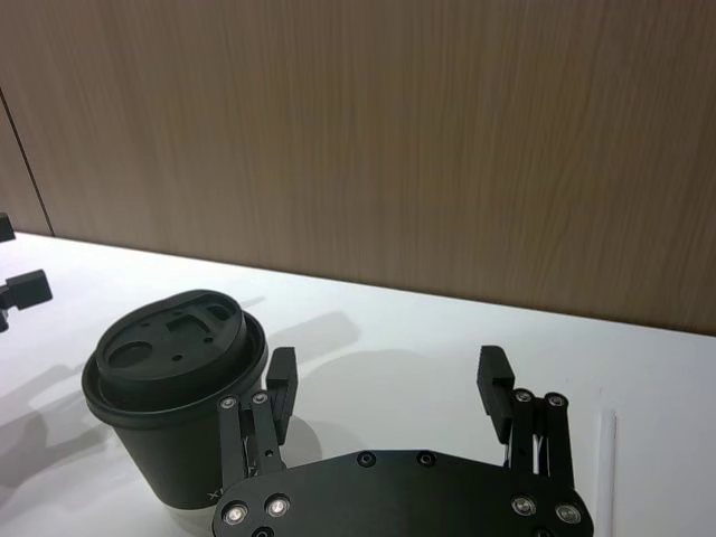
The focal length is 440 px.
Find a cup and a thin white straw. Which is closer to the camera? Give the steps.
Cup: at (169, 449), depth ≈ 20.1 cm
Thin white straw: at (604, 471), depth ≈ 26.4 cm
Depths: 20.1 < 26.4
Closer to the camera: cup
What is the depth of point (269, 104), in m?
0.412
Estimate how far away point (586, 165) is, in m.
0.349
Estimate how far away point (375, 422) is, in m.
0.303
